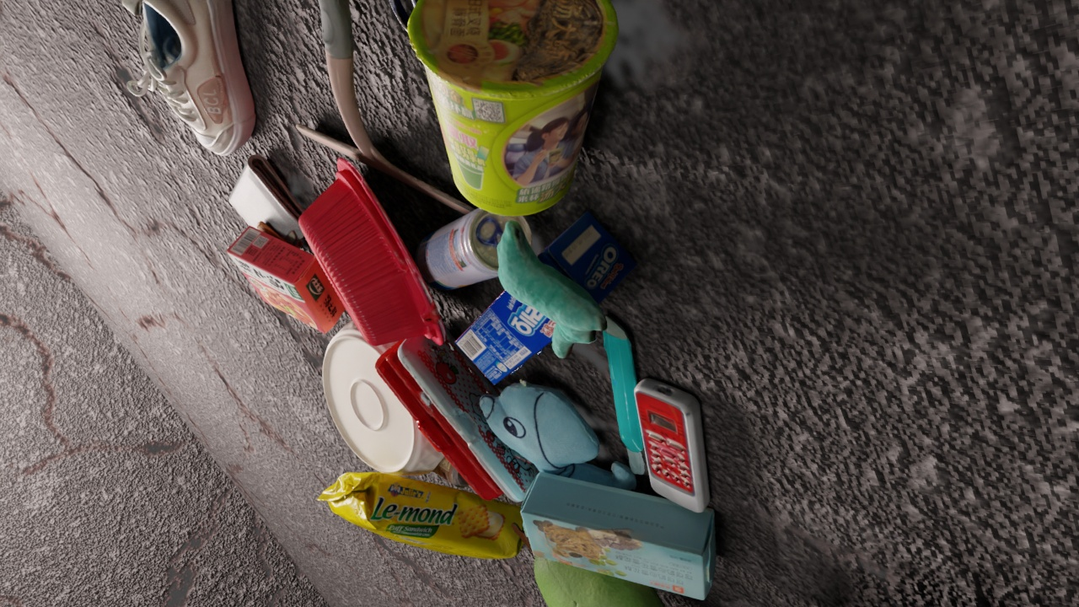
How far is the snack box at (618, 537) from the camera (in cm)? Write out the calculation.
Edges: (521, 509), (715, 557)
Real span ≈ 18.4 cm
Apparent span = √((715 − 521)² + (557 − 509)²) = 200 px
Focal length ≈ 770 px
Depth = focal length × real span / apparent span = 770 × 18.4 / 200 = 70.8 cm
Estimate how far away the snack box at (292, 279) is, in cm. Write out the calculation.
Edges: (228, 246), (344, 310)
Real span ≈ 15.5 cm
Apparent span = √((344 − 228)² + (310 − 246)²) = 132 px
Depth = focal length × real span / apparent span = 770 × 15.5 / 132 = 90.4 cm
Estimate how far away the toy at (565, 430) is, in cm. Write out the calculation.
Edges: (522, 382), (631, 490)
Real span ≈ 14.7 cm
Apparent span = √((631 − 522)² + (490 − 382)²) = 153 px
Depth = focal length × real span / apparent span = 770 × 14.7 / 153 = 74.0 cm
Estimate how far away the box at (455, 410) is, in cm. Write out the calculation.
Edges: (397, 343), (523, 500)
Real span ≈ 20.6 cm
Apparent span = √((523 − 397)² + (500 − 343)²) = 201 px
Depth = focal length × real span / apparent span = 770 × 20.6 / 201 = 78.9 cm
